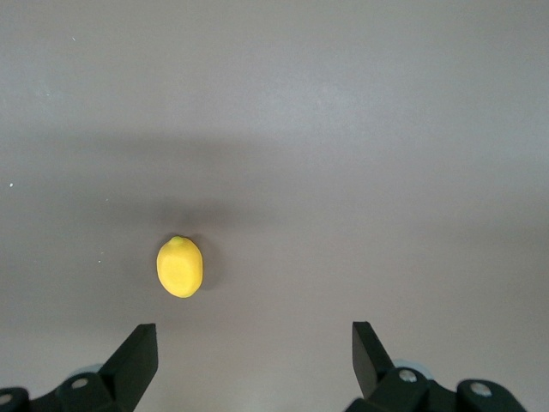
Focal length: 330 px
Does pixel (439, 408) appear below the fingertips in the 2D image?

yes

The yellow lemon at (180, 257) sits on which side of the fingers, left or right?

left

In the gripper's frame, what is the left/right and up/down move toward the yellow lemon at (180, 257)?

left: 4.6 inches and down: 1.6 inches

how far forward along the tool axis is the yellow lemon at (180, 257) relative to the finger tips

11.2 inches

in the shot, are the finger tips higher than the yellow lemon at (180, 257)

no

